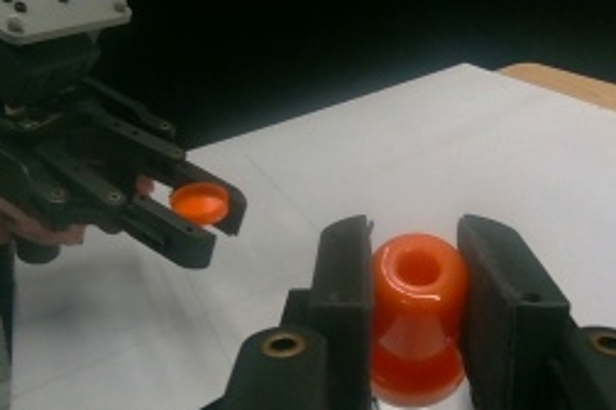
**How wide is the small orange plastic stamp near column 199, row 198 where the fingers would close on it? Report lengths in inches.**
about 1.0 inches

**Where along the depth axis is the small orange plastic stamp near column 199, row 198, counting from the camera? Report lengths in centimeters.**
about 25.0 centimeters

